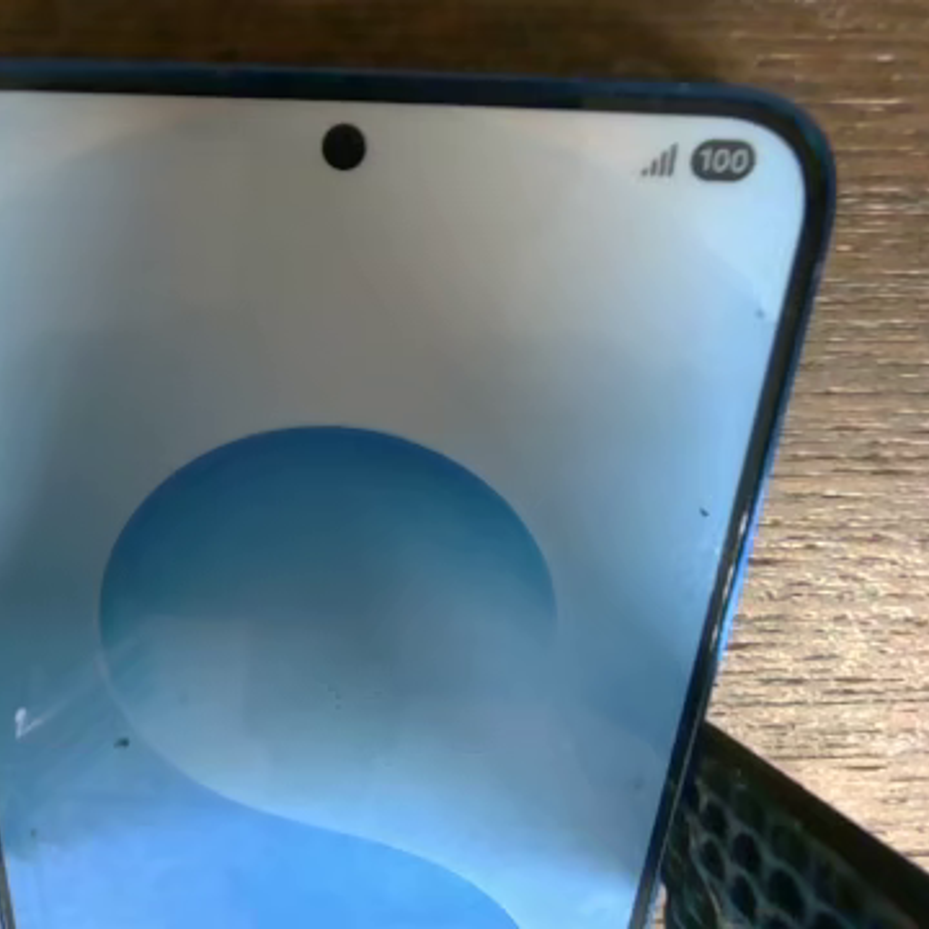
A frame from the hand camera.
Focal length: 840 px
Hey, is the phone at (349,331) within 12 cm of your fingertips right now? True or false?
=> true
